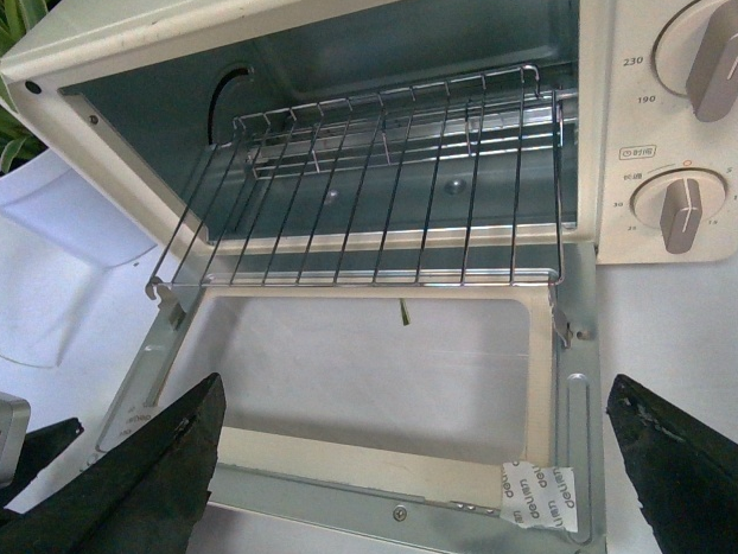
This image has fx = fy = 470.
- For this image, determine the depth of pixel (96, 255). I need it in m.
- 0.429 meters
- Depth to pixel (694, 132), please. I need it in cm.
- 17.8 centimeters
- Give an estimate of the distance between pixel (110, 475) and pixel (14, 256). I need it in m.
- 0.563 meters
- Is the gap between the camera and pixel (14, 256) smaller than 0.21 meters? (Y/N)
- N
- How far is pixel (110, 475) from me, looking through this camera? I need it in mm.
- 68 millimeters
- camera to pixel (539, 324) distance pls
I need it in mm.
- 233 millimeters
